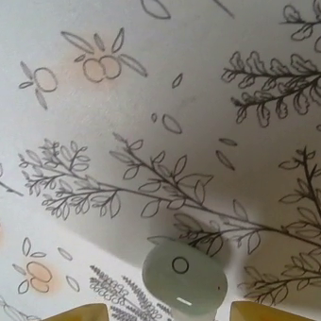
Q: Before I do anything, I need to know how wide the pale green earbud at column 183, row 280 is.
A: ~2.1 cm.
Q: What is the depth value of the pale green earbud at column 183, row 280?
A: ~8.7 cm.
